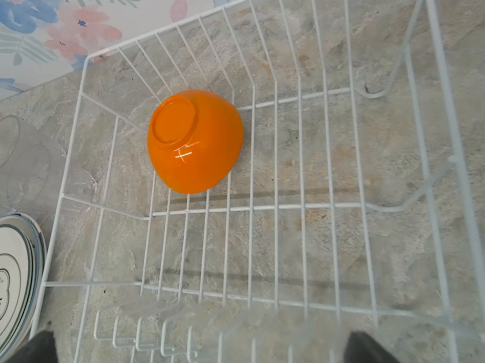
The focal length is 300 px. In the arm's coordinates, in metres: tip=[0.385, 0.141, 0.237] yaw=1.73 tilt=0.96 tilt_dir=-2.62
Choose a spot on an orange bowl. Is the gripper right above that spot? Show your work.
Orange bowl: at (194, 141)
Going straight down, the gripper lands at: (309, 324)
Error right in the picture ≈ -0.077 m
Error up in the picture ≈ 0.159 m
Picture right, in the arm's axes = (cos(yaw), sin(yaw)) = (cos(1.73), sin(1.73)) = (-0.159, 0.987)
Picture up, in the arm's axes = (-sin(yaw), cos(yaw)) = (-0.987, -0.159)
Move = error right × picture right + error up × picture up = -0.077 × (-0.159, 0.987) + 0.159 × (-0.987, -0.159) = (-0.145, -0.101) m
Target = tip + move = (0.385, 0.141) + (-0.145, -0.101) = (0.240, 0.040) m
Distance to move = √((-0.145)² + (-0.101)²) = 0.177 m
Lined up (within 0.02 m)? 0.177 ≥ 0.02, so no
